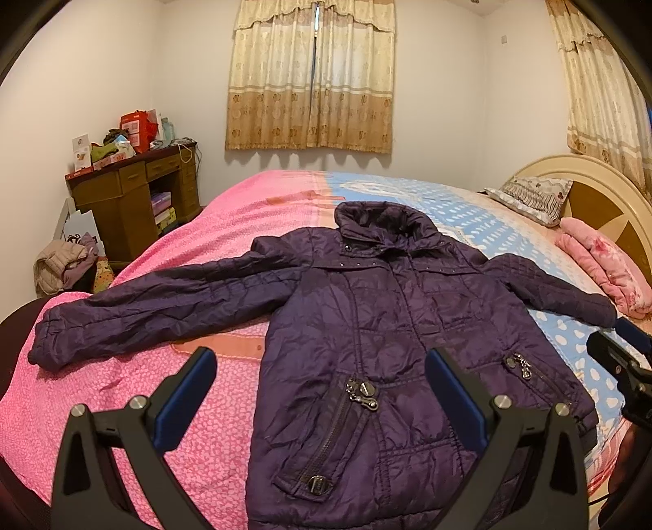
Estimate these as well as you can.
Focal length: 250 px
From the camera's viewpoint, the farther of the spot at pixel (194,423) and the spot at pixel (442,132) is the spot at pixel (442,132).
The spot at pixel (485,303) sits 30.9 cm from the camera.
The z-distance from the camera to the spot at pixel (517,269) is 37.4 cm.
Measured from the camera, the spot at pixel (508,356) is 22.7 cm away.
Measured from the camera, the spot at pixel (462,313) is 29.5 cm away.
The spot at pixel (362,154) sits 202.3 cm from the camera.
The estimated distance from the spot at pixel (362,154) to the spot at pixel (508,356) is 216.9 cm.
